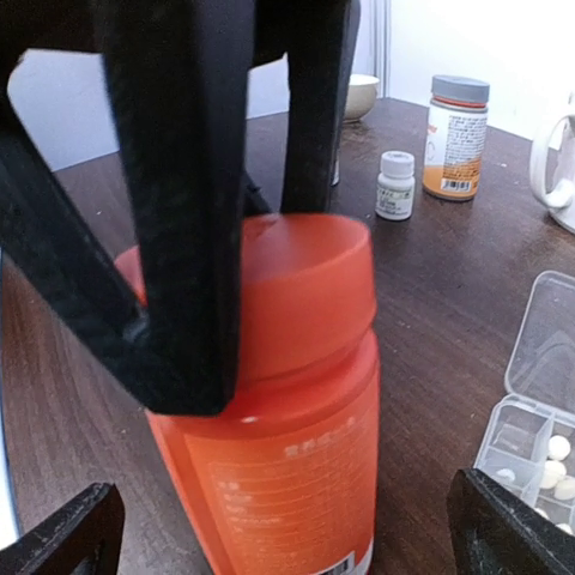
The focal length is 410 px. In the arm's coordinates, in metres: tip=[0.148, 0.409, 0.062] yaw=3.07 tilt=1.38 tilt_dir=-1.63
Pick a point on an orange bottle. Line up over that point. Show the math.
Orange bottle: pixel (274, 476)
Where the gripper would land: (285, 502)
Error right in the image ≈ 0.001 m
Error up in the image ≈ -0.010 m (measured parallel to the ground, though from here the point appears above the landing spot)
Image right, in the arm's axes = (cos(yaw), sin(yaw)) = (cos(3.07), sin(3.07)) = (-0.997, 0.072)
Image up, in the arm's axes = (-sin(yaw), cos(yaw)) = (-0.072, -0.997)
Move = error right × image right + error up × image up = 0.001 × (-0.997, 0.072) + (-0.010) × (-0.072, -0.997) = (0.000, 0.010) m
Target = tip + move = (0.148, 0.409) + (0.000, 0.010) = (0.148, 0.419) m
Length of the move = √(0.000² + 0.010²) = 0.010 m
Lined up already (within 0.02 m)? 0.010 < 0.02, so yes
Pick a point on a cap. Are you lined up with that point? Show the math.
Cap: pixel (468, 90)
Where the gripper would land: (285, 502)
Error right in the image ≈ 0.158 m
Error up in the image ≈ 0.272 m
Image right, in the arm's axes = (cos(yaw), sin(yaw)) = (cos(3.07), sin(3.07)) = (-0.997, 0.072)
Image up, in the arm's axes = (-sin(yaw), cos(yaw)) = (-0.072, -0.997)
Move = error right × image right + error up × image up = 0.158 × (-0.997, 0.072) + 0.272 × (-0.072, -0.997) = (-0.177, -0.260) m
Target = tip + move = (0.148, 0.409) + (-0.177, -0.260) = (-0.029, 0.149) m
Length of the move = √((-0.177)² + (-0.260)²) = 0.315 m
Lined up (within 0.02 m)? 0.315 ≥ 0.02, so no
